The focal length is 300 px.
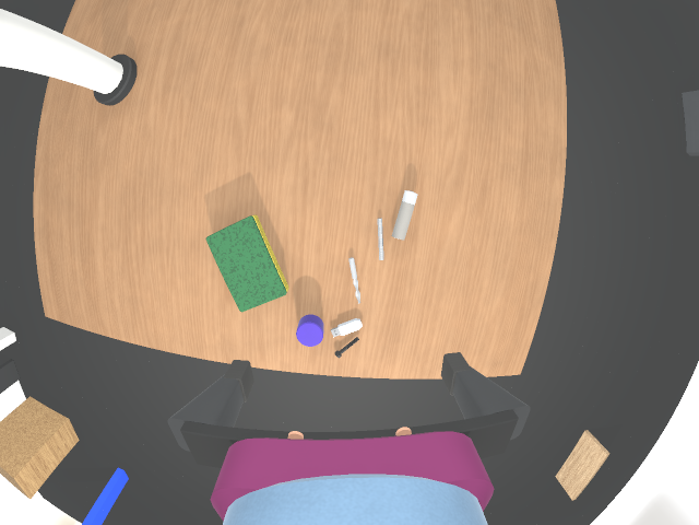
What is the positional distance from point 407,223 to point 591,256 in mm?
1485

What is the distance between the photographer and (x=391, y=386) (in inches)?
51.69

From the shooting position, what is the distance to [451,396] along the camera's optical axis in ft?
4.430

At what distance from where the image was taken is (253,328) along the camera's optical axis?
1.401 feet

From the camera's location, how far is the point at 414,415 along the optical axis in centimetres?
136.3

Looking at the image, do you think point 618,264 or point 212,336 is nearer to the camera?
point 212,336

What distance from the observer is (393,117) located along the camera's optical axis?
37.2 centimetres

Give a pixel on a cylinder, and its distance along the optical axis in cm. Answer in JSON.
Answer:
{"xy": [310, 330], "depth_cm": 39.9}

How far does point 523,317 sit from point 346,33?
53.3cm

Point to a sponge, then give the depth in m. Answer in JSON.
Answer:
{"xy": [248, 264], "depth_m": 0.378}

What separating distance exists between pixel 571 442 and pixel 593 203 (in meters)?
1.823

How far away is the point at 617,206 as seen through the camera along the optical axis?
46.44 inches

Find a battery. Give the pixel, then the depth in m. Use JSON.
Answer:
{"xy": [404, 214], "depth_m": 0.384}

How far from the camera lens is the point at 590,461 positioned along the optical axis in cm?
137.7

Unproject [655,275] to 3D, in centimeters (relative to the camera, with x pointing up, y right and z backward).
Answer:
(-8.9, 216.1, -130.2)

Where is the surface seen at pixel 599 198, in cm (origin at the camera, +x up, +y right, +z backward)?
(33.9, 132.3, -116.5)

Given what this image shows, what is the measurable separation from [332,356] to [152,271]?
316 millimetres

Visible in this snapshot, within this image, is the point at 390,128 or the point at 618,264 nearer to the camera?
the point at 390,128

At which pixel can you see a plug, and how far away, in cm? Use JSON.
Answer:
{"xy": [346, 327], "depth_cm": 42.3}

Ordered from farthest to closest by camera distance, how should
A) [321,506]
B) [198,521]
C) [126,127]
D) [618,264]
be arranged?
[198,521]
[618,264]
[126,127]
[321,506]

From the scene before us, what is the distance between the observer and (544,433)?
1.500 meters
